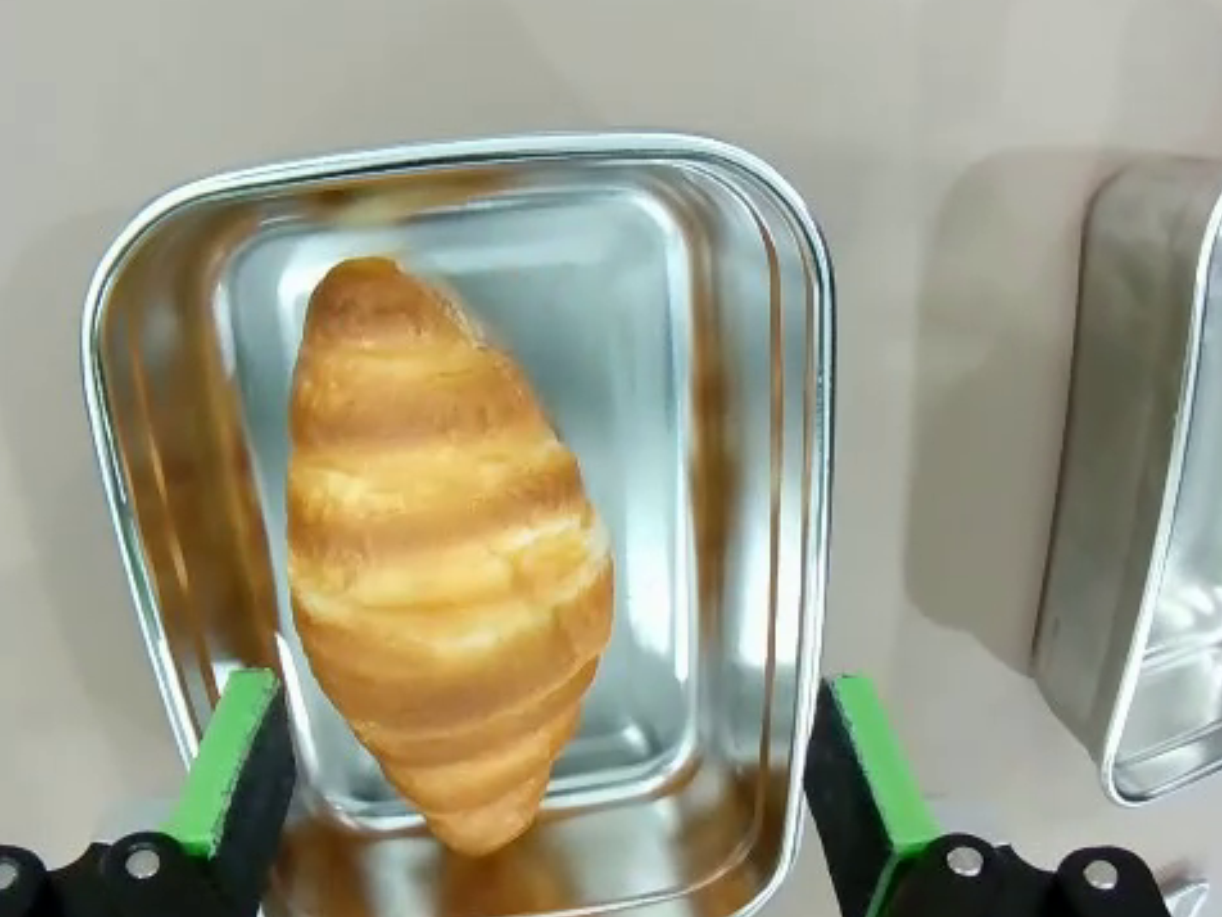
> Tell me how wide the bread is. Answer in inches.
To grasp the bread, the gripper must open about 2.6 inches.
> What depth would a depth sensor at the camera report for the open steel airtight container, in inches?
The camera's distance to the open steel airtight container comes out to 6.5 inches.
